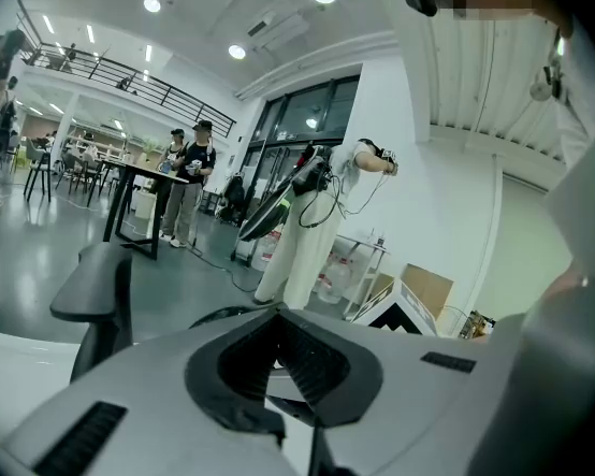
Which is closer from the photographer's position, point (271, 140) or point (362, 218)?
point (362, 218)

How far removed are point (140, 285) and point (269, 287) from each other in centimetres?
91.5

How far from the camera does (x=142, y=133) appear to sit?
10.035 feet

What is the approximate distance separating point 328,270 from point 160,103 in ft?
21.434

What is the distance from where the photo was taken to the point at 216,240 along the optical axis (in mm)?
2468

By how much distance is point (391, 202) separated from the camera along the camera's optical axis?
2.044 m

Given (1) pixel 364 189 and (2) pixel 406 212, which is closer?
(2) pixel 406 212

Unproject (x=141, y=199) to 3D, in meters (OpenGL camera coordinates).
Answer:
(-2.394, 0.577, -1.774)

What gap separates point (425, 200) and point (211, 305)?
101.25 inches

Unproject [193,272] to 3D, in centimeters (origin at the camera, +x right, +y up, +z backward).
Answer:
(-91.7, -32.1, -125.5)

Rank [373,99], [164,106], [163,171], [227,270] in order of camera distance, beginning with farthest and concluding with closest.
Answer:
[164,106]
[373,99]
[227,270]
[163,171]

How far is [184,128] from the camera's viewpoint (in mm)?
3820

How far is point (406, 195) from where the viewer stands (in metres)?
1.941

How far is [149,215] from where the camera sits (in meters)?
1.951

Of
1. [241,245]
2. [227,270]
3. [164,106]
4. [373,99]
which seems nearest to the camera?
[227,270]

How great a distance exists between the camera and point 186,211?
63.70 inches

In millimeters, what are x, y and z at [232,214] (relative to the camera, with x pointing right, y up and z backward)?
(-1912, 695, -4471)

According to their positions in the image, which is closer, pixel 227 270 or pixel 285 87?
pixel 227 270

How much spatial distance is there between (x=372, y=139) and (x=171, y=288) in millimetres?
3128

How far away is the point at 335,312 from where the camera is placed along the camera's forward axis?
160.5cm

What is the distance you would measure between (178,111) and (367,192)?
6033 millimetres

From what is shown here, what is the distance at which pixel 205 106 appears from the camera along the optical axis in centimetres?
404.6

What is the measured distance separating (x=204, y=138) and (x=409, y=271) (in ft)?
9.481
